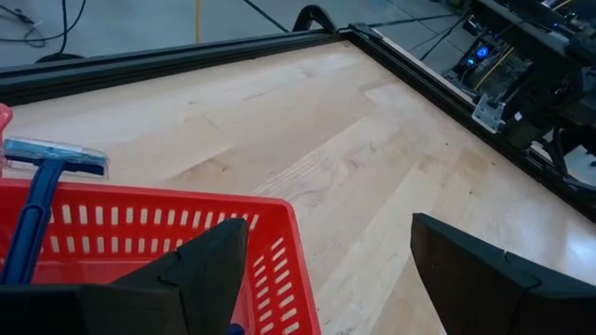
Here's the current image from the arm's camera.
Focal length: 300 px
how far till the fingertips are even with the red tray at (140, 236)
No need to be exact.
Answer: Approximately 53 millimetres
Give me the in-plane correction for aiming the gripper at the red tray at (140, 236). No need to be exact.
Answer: 103 millimetres to the left and 40 millimetres down
